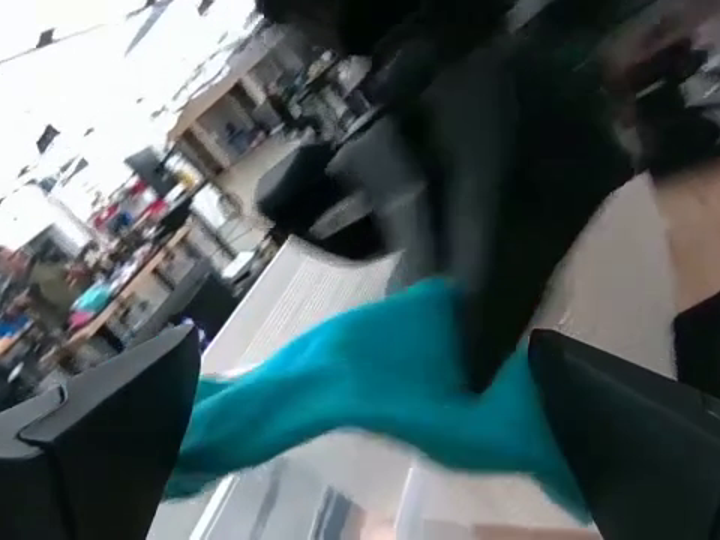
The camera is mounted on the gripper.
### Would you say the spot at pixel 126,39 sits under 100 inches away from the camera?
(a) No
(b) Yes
a

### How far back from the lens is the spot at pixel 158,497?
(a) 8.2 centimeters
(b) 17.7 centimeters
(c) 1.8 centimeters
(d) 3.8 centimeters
a

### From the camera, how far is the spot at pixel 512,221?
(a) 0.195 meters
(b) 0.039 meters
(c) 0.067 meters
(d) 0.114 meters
d

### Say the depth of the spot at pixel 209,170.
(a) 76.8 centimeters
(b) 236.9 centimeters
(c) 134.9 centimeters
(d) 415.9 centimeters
d

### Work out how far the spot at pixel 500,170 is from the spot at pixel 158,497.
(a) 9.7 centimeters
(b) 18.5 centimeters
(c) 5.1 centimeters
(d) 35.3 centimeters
a

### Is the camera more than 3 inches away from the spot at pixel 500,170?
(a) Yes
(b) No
a

